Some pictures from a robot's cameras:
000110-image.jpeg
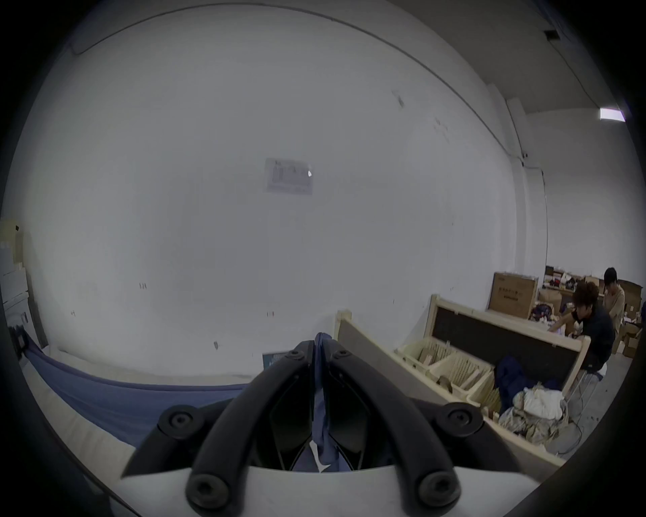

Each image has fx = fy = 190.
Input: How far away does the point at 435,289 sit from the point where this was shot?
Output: 50.2 inches.
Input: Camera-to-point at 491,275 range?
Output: 70.3 inches.
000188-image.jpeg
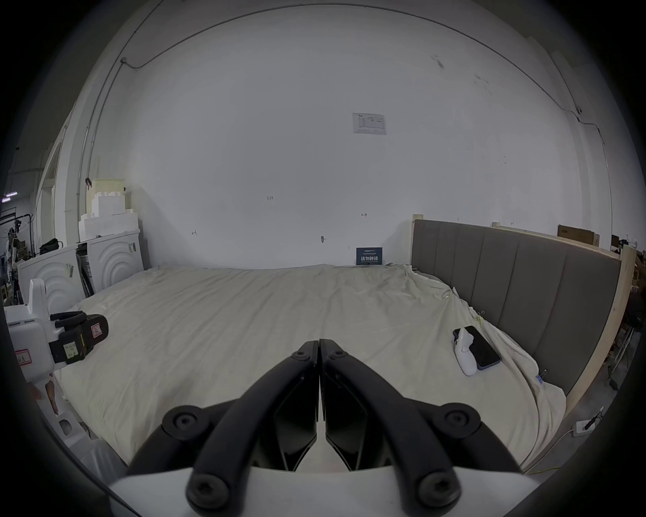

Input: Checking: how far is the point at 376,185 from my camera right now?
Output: 45.1 inches.
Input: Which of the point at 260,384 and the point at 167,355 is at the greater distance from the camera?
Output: The point at 167,355.
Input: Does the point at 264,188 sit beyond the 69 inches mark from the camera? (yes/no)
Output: No.
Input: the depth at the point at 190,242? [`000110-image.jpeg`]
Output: 26.4 inches.
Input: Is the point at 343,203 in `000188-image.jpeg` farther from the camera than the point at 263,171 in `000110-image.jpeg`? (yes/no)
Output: Yes.
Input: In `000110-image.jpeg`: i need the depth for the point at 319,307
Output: 36.4 inches.
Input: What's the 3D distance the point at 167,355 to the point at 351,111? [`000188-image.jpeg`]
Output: 60.6 inches.
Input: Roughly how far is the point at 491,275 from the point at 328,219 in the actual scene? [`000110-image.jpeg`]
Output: 90.7 inches.
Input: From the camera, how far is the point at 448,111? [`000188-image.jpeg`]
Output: 38.3 inches.
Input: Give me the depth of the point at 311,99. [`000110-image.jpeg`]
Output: 30.7 inches.
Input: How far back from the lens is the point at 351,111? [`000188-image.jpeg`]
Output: 40.5 inches.
